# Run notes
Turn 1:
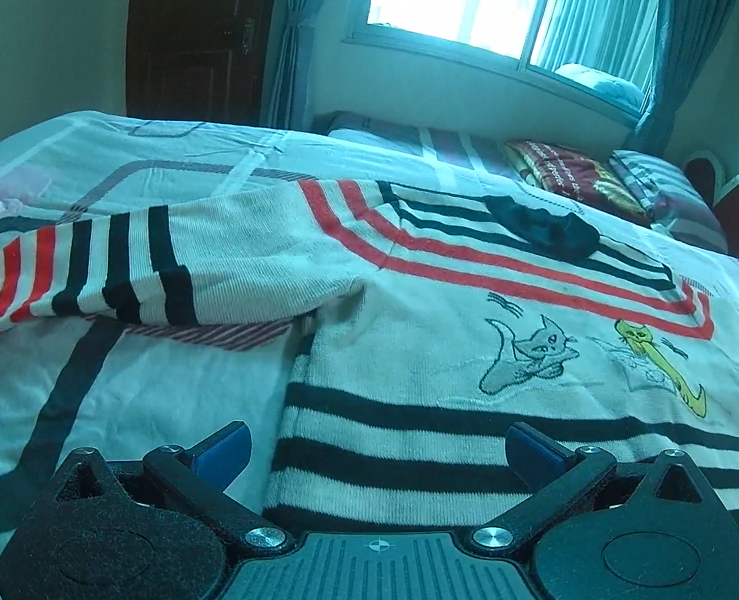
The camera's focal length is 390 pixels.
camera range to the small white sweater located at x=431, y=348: 0.24 m
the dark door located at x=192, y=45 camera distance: 1.53 m
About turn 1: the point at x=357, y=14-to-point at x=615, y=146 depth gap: 0.24 m
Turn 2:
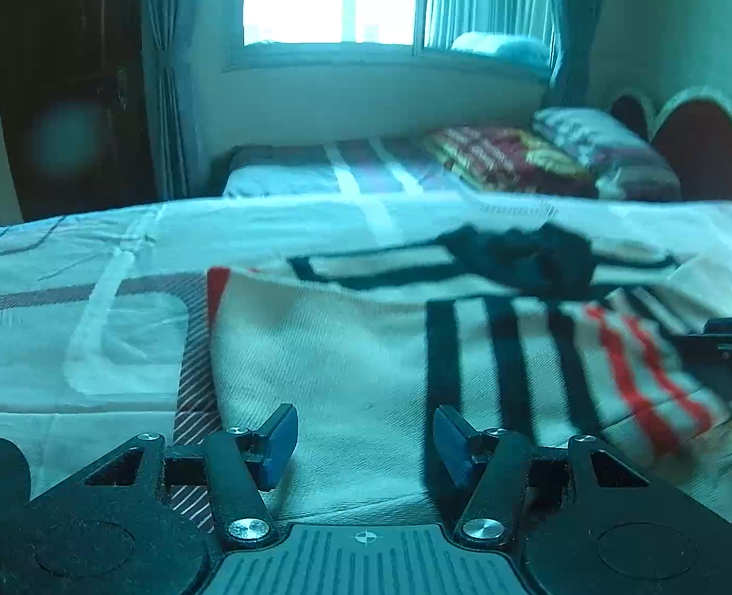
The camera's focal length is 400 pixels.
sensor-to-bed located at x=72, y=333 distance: 0.22 m
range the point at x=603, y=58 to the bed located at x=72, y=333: 2.42 m
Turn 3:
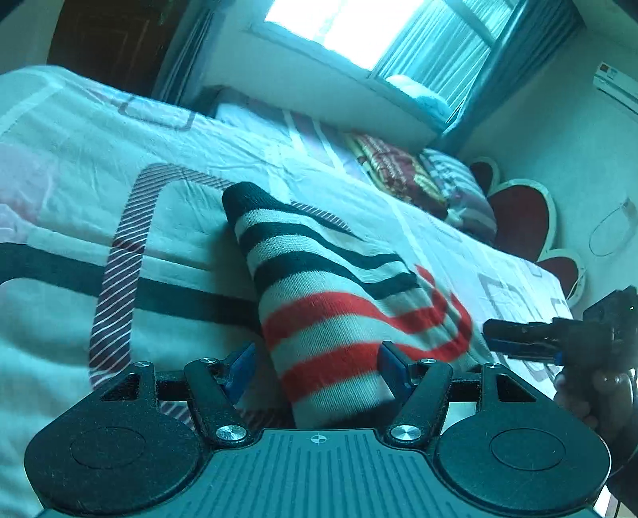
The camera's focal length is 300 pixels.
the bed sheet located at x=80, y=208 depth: 0.16 m
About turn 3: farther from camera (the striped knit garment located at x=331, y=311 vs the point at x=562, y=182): the point at x=562, y=182
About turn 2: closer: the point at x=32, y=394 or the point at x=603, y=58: the point at x=32, y=394
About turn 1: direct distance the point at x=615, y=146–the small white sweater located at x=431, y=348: 2.18 m
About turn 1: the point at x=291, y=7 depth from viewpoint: 1.34 m
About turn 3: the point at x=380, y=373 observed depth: 0.14 m
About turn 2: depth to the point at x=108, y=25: 1.17 m
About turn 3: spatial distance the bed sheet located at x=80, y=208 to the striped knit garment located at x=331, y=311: 0.19 m
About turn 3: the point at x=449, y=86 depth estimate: 2.53 m
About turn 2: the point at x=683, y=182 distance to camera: 1.37 m
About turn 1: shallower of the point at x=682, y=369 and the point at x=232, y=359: the point at x=232, y=359
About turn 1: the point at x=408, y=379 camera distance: 0.22 m
